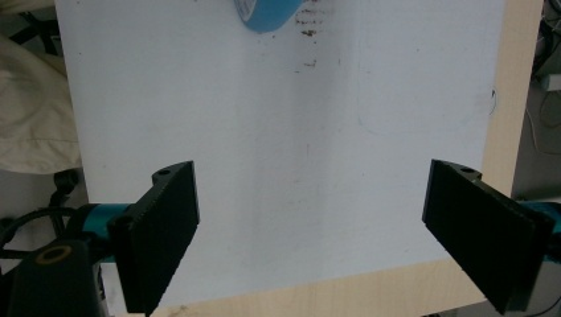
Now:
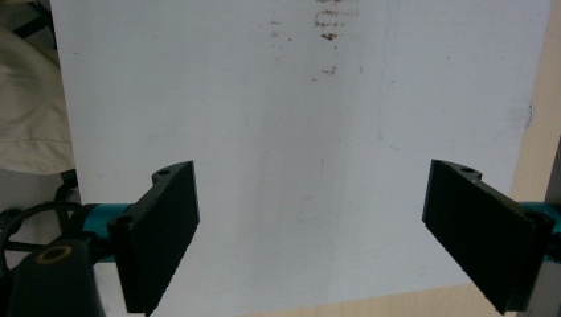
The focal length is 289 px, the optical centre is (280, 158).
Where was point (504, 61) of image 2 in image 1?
[467, 51]
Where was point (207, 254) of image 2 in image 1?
[205, 237]
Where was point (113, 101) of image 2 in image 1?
[114, 96]
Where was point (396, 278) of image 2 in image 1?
[382, 254]
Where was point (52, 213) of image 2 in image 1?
[47, 219]
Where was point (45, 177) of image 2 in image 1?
[39, 183]
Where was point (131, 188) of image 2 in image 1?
[133, 176]
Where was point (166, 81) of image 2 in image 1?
[162, 76]
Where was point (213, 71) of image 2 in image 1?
[206, 67]
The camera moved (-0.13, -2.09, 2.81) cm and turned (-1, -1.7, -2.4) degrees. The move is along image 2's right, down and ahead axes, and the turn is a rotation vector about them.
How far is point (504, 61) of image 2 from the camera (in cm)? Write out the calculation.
In image 1: (467, 51)
Lens distortion: small
With the camera's turn undone = (467, 51) rotated by (1, 1.7, 2.4) degrees = (485, 51)
Parallax in x = 485 − 504 = -19 px
Pixels from centre = 485 − 280 = 205 px
Depth = (focal length × move right − pixels from centre × move ahead) / parallax = (289 × (-0.13) − 205 × 2.81) / (-19) = (-37.57 − 576.05) / (-19) = -613.62 / (-19) = 32.3 cm
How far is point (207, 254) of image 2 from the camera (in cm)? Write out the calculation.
In image 1: (205, 237)
Lens distortion: small
With the camera's turn undone = (205, 237) rotated by (1, 1.7, 2.4) degrees = (211, 228)
Parallax in y = 228 − 254 = -26 px
Pixels from centre = 228 − 158 = 70 px
Depth = (focal length × move down − pixels from centre × move ahead) / parallax = (289 × (-2.09) − 70 × 2.81) / (-26) = (-604.01 − 196.7) / (-26) = -800.71 / (-26) = 30.8 cm
